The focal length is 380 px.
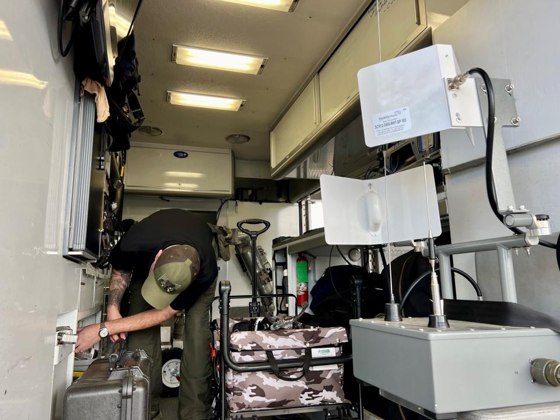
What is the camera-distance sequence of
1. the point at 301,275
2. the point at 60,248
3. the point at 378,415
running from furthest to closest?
the point at 301,275 > the point at 378,415 > the point at 60,248

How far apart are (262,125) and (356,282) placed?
2.60 m

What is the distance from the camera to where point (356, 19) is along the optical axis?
238 centimetres

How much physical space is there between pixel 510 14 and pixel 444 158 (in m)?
0.47

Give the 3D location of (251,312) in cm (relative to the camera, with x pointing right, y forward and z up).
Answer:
(-19, 259, -69)

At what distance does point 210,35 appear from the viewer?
2564mm

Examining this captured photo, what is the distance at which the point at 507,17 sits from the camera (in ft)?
3.81

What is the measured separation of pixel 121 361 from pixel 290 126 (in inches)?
98.3

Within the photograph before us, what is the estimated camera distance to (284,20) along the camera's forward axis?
7.93ft

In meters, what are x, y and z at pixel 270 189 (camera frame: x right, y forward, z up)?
(-0.12, 5.11, 0.27)

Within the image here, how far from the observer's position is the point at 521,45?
111 centimetres

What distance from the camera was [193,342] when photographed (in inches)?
93.4

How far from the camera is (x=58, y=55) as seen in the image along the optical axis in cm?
110

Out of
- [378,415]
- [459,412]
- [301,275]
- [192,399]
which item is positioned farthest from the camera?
[301,275]

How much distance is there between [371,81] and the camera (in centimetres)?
102

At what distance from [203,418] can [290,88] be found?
252cm

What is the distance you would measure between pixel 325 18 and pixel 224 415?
2277 mm

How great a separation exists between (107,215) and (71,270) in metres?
0.97

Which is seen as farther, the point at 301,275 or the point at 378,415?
the point at 301,275

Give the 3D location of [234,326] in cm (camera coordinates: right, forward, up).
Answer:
(-26, 222, -67)

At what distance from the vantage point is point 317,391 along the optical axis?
168 cm

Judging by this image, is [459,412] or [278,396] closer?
[459,412]
